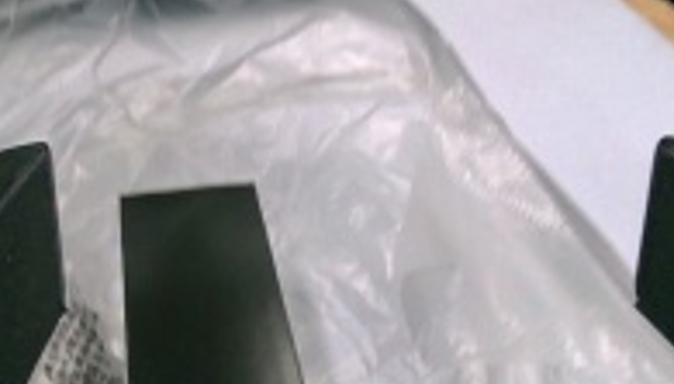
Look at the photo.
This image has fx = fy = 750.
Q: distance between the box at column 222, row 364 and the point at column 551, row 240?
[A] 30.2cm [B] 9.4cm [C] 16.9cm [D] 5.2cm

B

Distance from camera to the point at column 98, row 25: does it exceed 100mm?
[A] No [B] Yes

B

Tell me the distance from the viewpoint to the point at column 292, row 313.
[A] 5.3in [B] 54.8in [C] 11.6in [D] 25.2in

C

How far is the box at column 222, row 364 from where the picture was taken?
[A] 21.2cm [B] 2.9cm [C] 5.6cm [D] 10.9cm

A

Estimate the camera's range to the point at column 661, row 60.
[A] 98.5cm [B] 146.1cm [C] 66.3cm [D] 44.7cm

D

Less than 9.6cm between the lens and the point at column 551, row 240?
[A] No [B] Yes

A

